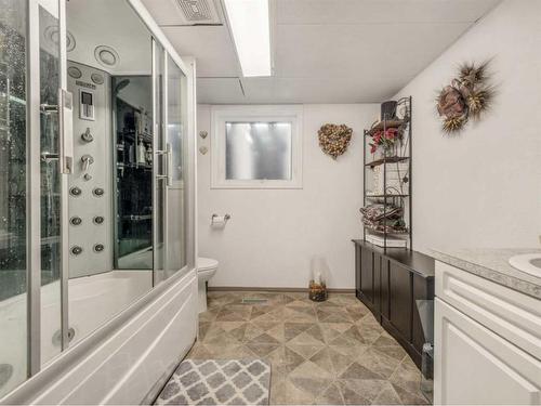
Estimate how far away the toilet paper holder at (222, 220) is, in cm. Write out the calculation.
Edges: (211, 219), (230, 219)
Actual size ≈ 22.6 cm
Size in the image = 230 - 211 = 19 px
Focal length ≈ 250 px
Distance = focal length · actual size / size in the image = 250 · 22.6 / 19 = 297.4 cm
